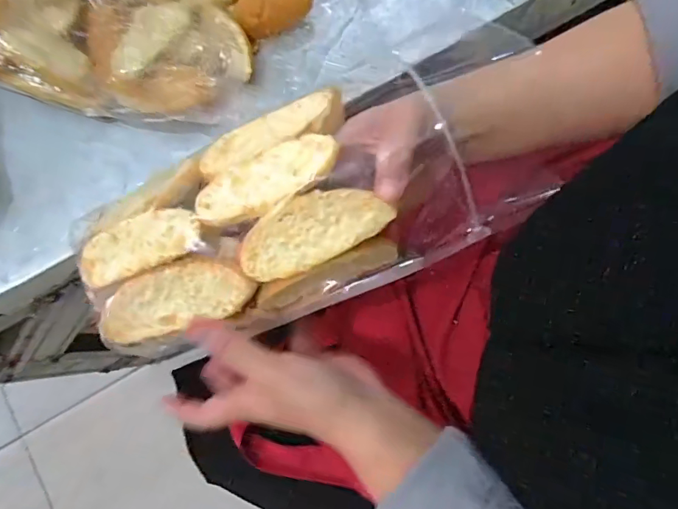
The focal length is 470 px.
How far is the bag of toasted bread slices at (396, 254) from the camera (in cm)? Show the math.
Endpoints: (105, 346), (473, 194)
Actual size ≈ 25.1 cm
Size in the image = sqrt((473 - 105)^2 + (346 - 194)^2) = 398 px
Distance from the camera = focal length * actual size / size in the image = 470 * 25.1 / 398 = 29.6 cm
